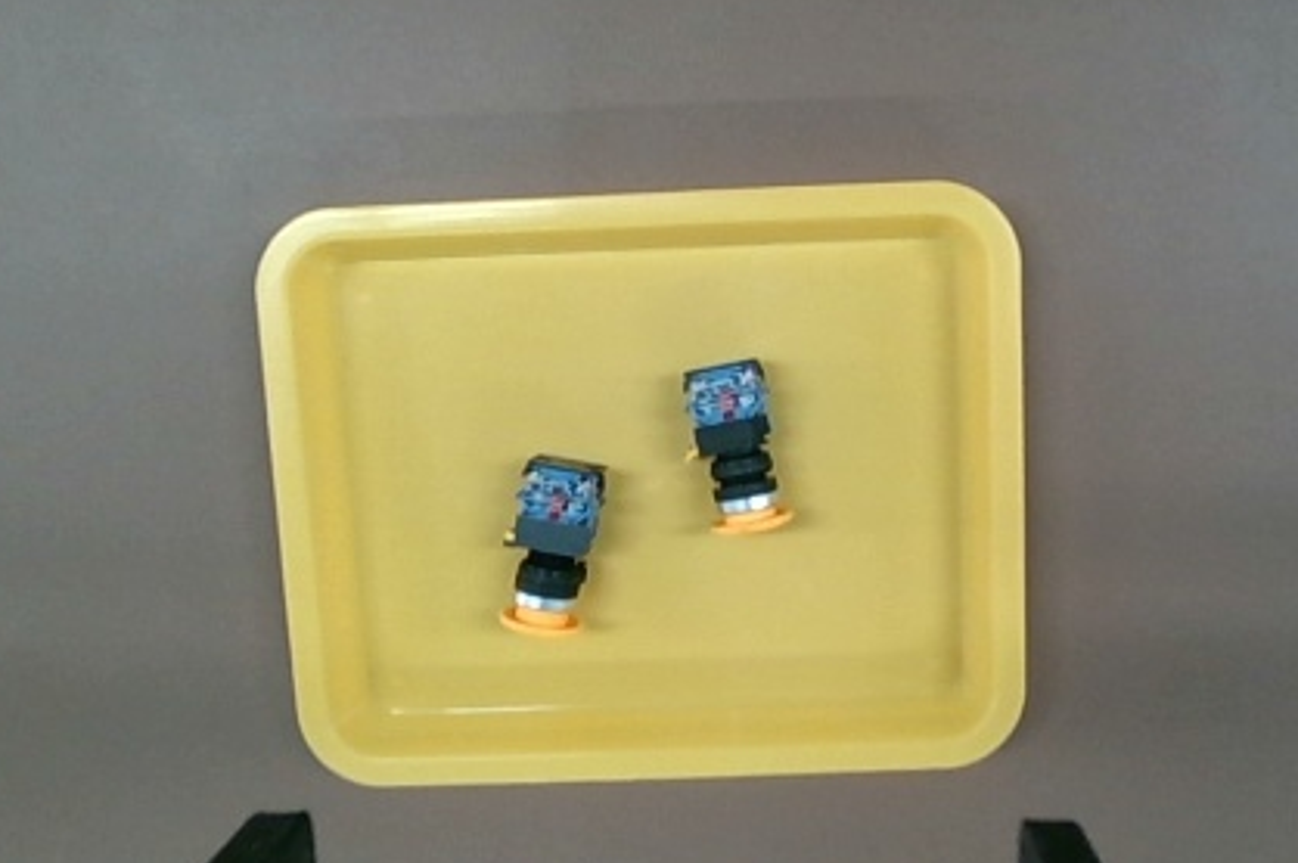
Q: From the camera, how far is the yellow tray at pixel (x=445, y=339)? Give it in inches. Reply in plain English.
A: Estimated at 21.9 inches.
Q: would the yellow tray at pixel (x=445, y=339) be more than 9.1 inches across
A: Yes
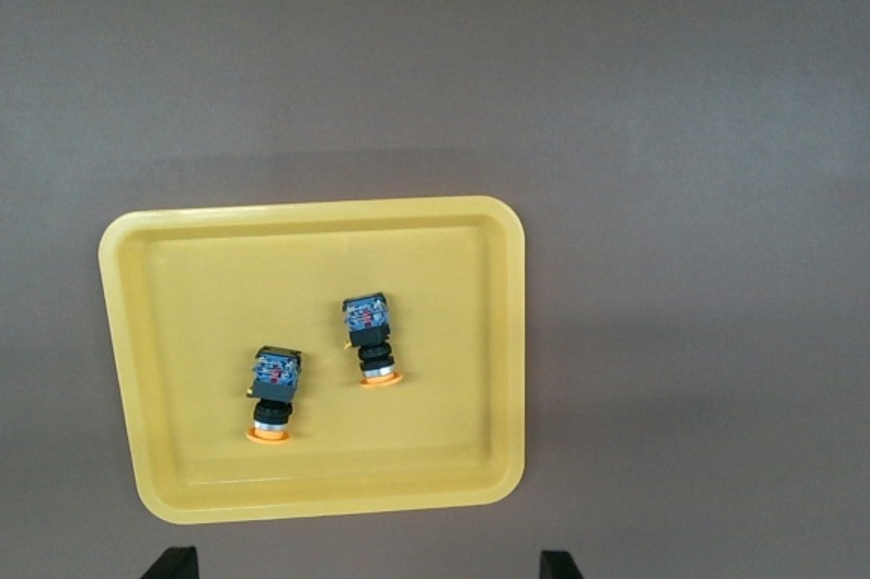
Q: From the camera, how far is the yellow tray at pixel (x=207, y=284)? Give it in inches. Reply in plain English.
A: Estimated at 19.1 inches.
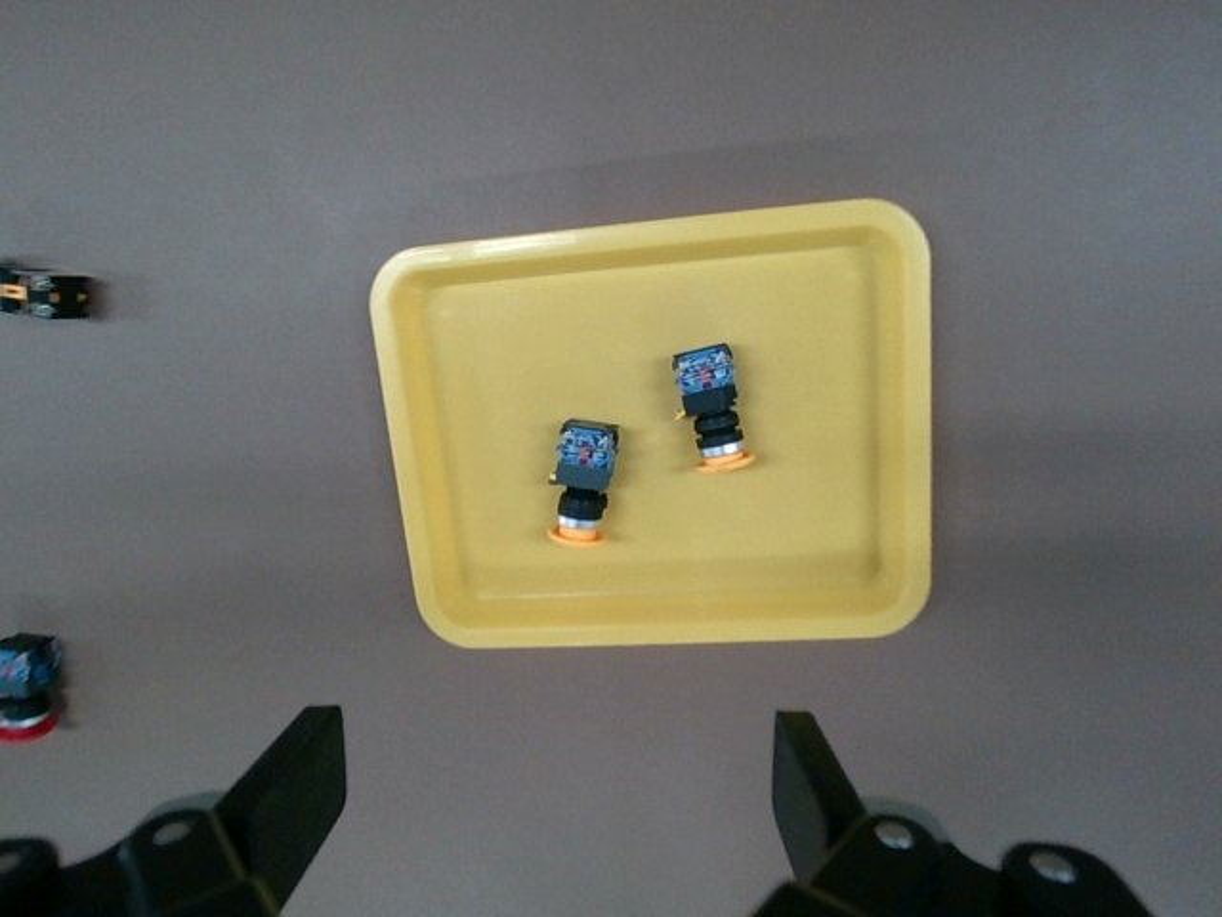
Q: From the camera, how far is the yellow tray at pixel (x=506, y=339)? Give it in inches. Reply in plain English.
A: Estimated at 19.0 inches.
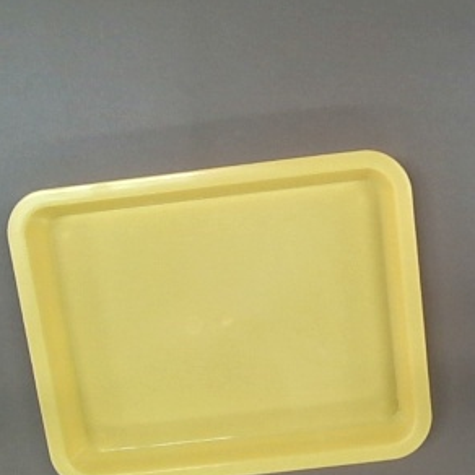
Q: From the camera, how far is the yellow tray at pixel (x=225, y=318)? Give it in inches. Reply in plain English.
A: Estimated at 21.8 inches.
